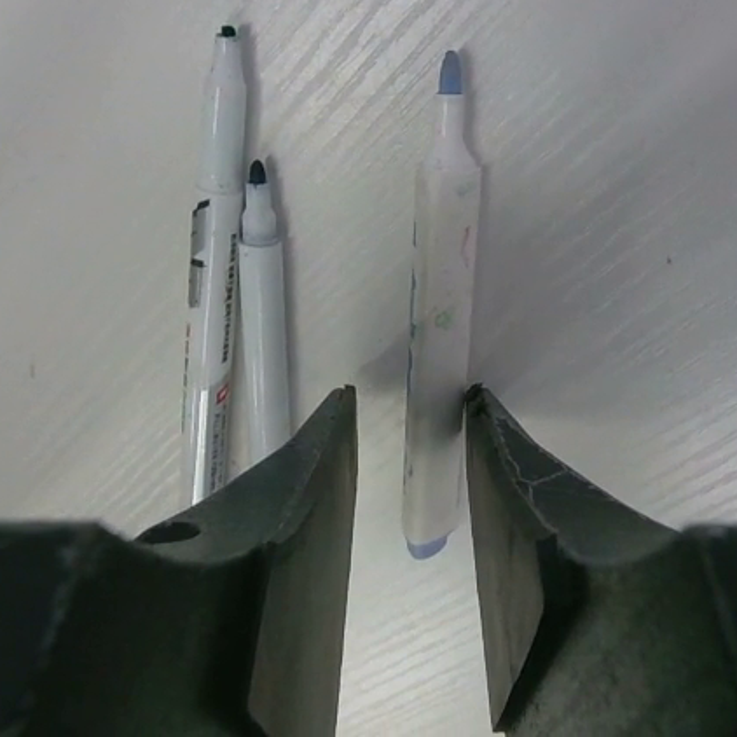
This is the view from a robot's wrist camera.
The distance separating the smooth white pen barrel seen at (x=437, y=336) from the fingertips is 0.7 inches.
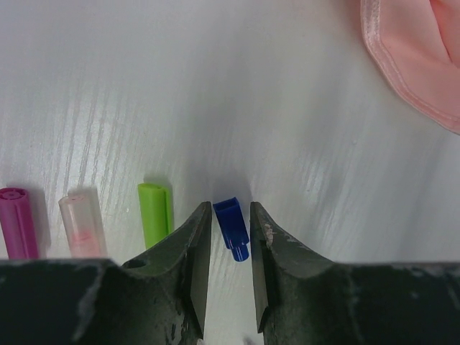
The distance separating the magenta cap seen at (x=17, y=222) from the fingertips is 3.9 inches.
